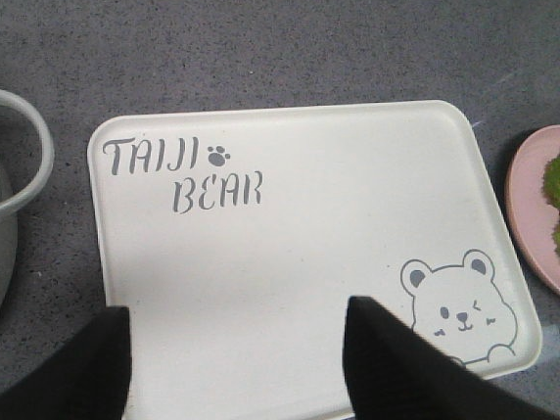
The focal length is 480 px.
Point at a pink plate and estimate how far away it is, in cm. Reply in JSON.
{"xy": [533, 217], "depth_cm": 48.7}
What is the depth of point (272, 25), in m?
0.47
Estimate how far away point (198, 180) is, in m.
0.40
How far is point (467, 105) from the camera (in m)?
0.52
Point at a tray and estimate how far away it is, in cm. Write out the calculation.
Position in the image: (243, 221)
Edges: (295, 107), (337, 419)
Apparent span = sqrt((337 - 295)^2 + (419 - 107)^2) = 315 px
Real span ≈ 26.4 cm
Distance from the camera = focal length * real span / apparent span = 480 * 26.4 / 315 = 40.2 cm
